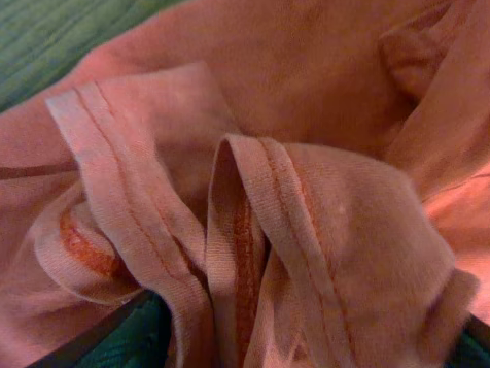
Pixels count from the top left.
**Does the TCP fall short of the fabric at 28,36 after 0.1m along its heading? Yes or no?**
No.

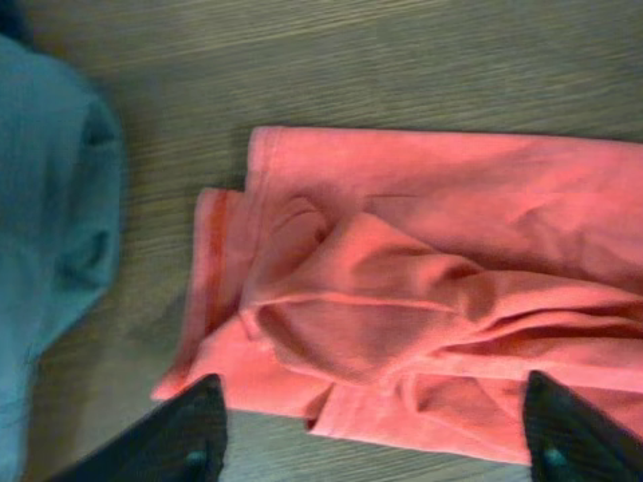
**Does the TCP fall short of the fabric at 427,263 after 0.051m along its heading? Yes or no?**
Yes.

